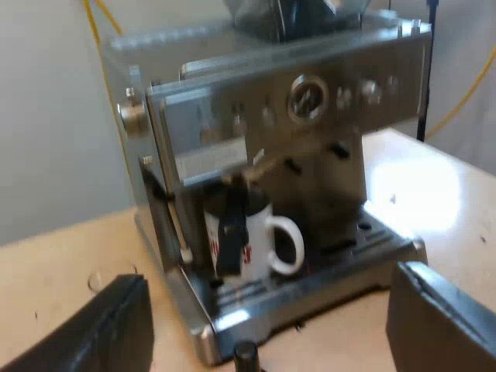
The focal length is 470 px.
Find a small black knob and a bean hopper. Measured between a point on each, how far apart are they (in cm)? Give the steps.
Small black knob: at (246, 355), depth: about 45.7 cm
Bean hopper: at (295, 15), depth: about 47.9 cm
Gap in the image plane: about 34.1 cm
Depth gap = 47.9 - 45.7 = 2.2 cm
Straight-line distance = sqrt(gap in the image plane^2 + depth gap^2) = sqrt(34.1^2 + 2.2^2) = 34.2 cm
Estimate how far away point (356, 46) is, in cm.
45.5
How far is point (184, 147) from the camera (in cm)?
41.6
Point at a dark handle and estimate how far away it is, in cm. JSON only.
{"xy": [230, 232], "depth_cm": 41.9}
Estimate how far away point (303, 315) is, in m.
0.560
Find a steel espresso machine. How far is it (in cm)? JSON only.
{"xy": [279, 124], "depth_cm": 45.1}
